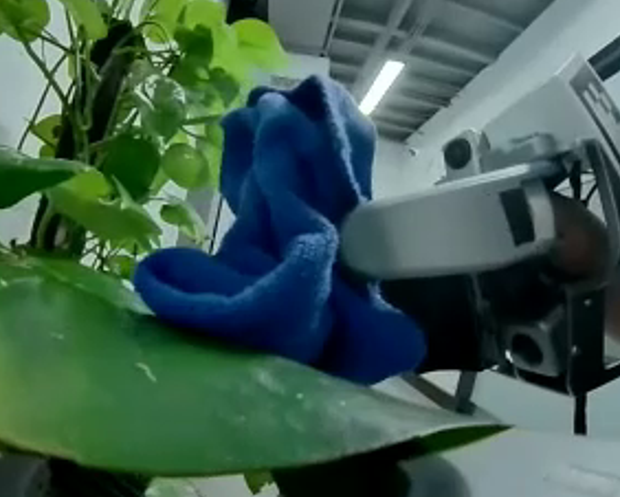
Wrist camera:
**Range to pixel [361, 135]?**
4.8 inches.

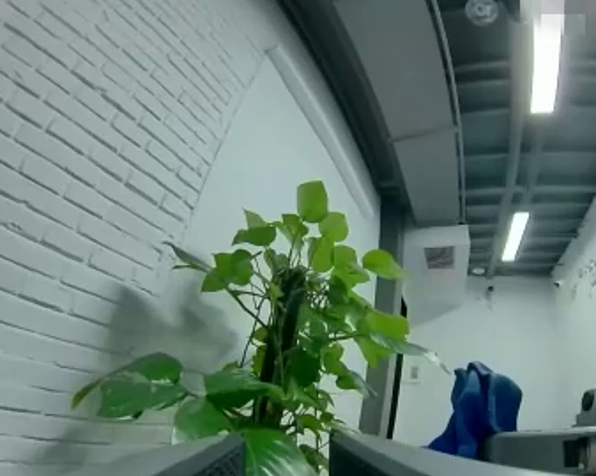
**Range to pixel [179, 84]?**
35.5 inches.

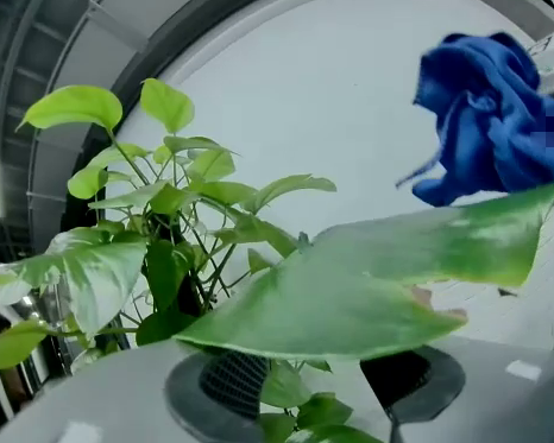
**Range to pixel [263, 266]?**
17.5 inches.

